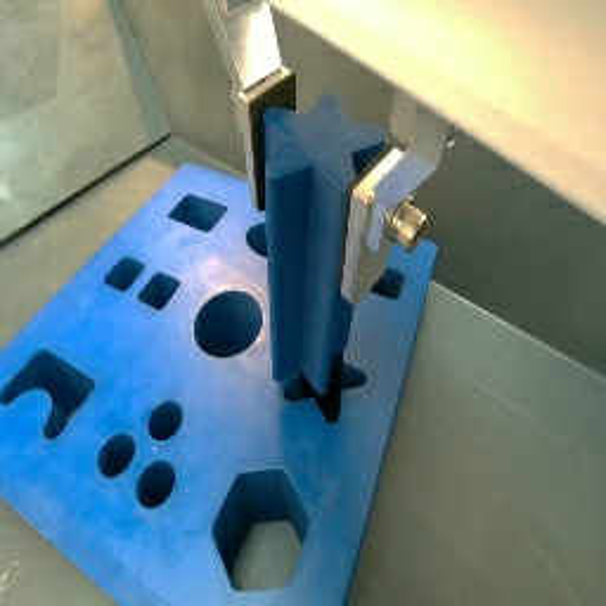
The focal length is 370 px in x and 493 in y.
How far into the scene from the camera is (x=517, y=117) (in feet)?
0.212

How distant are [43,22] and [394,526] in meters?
0.522

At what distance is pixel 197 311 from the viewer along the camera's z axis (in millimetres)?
239

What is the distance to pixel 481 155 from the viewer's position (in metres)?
0.266

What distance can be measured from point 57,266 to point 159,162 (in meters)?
0.153

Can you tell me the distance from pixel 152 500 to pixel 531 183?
0.922ft

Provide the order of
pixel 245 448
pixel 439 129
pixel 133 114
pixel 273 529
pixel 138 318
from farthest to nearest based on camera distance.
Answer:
pixel 133 114, pixel 138 318, pixel 273 529, pixel 245 448, pixel 439 129

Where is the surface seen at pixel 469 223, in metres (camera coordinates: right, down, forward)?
(0.135, -0.046, 0.285)

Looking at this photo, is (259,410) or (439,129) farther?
(259,410)

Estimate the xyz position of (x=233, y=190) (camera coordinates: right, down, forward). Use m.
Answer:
(-0.053, -0.071, 0.313)

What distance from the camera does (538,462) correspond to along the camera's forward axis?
0.749 ft

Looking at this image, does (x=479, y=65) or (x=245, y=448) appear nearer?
(x=479, y=65)

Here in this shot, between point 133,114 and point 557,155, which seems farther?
point 133,114

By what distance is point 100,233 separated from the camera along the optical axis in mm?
373

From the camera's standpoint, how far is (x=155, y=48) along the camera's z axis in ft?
1.479

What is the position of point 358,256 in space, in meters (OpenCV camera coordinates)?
(0.020, -0.011, 0.119)

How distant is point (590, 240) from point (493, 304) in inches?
2.77

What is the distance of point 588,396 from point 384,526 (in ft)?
0.534

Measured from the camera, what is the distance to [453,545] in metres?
0.205

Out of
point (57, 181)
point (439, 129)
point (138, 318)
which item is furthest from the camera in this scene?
point (57, 181)

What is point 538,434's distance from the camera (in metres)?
0.239

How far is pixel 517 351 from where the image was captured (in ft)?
0.899
